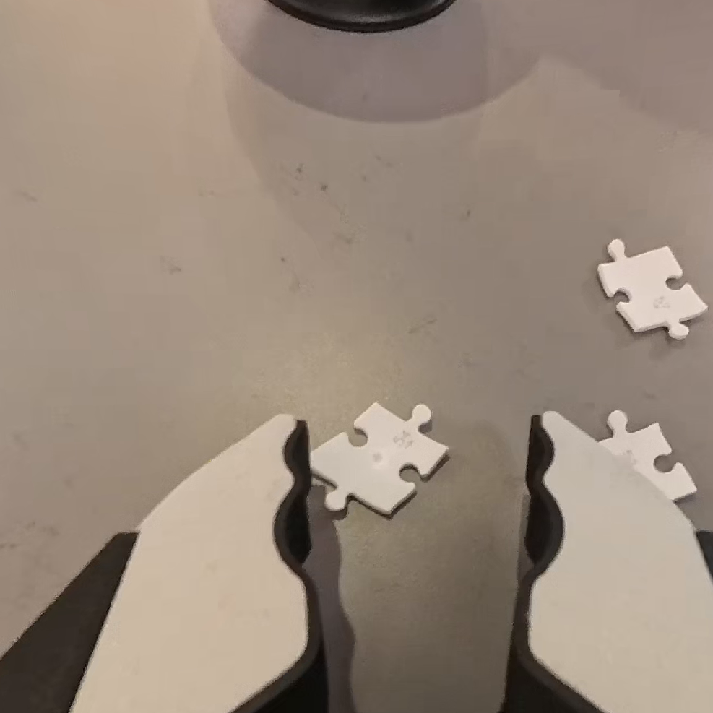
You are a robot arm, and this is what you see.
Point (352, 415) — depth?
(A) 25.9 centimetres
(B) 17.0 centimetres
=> (B)
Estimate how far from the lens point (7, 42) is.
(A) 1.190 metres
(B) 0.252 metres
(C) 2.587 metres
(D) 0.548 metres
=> (B)
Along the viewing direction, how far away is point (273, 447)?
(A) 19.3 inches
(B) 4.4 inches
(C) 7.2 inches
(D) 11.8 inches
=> (B)
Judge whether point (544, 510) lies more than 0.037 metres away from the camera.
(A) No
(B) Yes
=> (B)
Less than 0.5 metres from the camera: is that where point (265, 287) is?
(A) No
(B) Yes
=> (B)
